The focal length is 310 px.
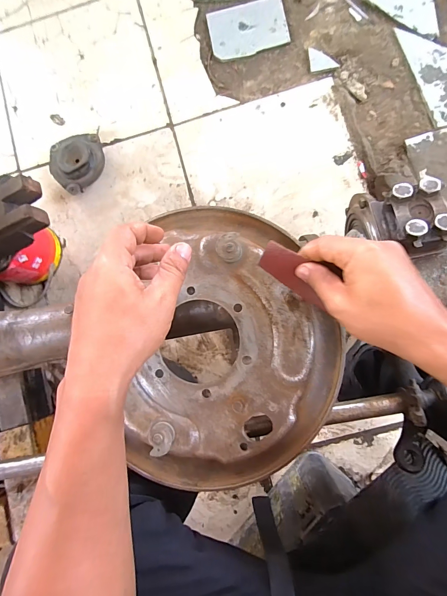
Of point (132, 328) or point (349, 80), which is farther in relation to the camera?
point (349, 80)

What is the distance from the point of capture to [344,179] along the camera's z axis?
2.343ft

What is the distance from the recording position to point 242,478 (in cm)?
33.1

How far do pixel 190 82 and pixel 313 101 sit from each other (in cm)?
30.2

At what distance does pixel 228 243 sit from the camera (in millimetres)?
333

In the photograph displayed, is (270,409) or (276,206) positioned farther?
(276,206)

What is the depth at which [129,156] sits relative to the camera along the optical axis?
0.762 metres

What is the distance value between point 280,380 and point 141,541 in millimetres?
193

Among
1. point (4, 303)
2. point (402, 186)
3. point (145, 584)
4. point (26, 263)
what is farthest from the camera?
point (4, 303)

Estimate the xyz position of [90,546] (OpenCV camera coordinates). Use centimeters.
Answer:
(-8.3, 15.5, 19.3)

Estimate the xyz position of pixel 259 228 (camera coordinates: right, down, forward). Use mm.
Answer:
(42, -81, 361)

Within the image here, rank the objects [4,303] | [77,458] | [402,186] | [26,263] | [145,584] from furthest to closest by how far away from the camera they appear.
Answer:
[4,303] > [26,263] > [402,186] > [145,584] > [77,458]

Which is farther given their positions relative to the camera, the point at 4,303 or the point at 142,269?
the point at 4,303

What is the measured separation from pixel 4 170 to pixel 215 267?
0.752m

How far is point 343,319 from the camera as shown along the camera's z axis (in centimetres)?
25.1

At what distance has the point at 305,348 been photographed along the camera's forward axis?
326mm

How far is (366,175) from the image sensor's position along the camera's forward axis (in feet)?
2.321

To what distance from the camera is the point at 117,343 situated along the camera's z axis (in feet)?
0.685

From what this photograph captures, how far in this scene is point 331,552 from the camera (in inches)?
16.31

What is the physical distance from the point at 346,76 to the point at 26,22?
2.767 ft

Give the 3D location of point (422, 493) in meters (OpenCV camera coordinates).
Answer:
(0.277, 0.271, 0.431)

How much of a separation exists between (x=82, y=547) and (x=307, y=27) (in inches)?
40.81

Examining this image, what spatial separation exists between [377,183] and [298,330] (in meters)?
0.541
